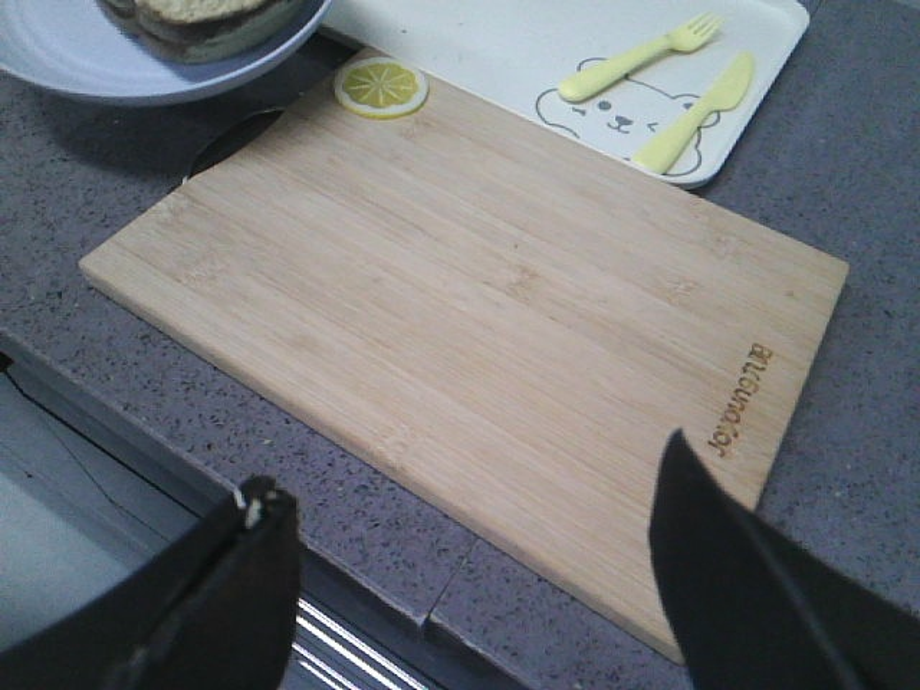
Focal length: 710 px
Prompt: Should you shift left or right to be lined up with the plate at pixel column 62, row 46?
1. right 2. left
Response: 2

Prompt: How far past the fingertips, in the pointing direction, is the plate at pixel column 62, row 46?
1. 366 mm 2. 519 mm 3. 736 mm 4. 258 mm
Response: 1

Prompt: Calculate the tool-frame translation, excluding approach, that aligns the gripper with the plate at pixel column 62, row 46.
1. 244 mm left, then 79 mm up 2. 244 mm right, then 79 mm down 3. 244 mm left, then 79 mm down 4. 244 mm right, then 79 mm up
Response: 1

